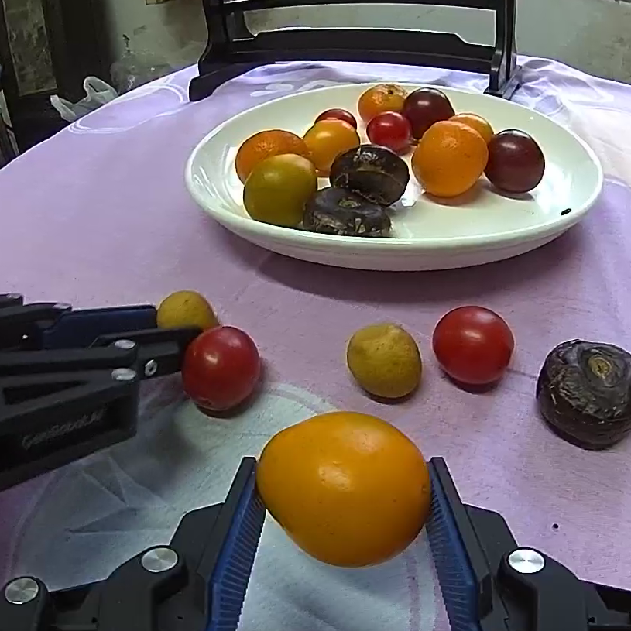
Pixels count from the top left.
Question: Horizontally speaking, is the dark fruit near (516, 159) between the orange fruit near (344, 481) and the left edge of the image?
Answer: No

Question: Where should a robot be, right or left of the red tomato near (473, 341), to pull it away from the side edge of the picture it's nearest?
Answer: Left

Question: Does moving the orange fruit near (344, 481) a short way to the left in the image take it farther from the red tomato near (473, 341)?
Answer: Yes

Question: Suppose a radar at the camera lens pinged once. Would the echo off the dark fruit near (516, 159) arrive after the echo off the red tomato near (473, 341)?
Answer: Yes

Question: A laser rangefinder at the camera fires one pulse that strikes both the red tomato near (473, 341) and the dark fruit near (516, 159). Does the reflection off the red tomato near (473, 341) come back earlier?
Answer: Yes

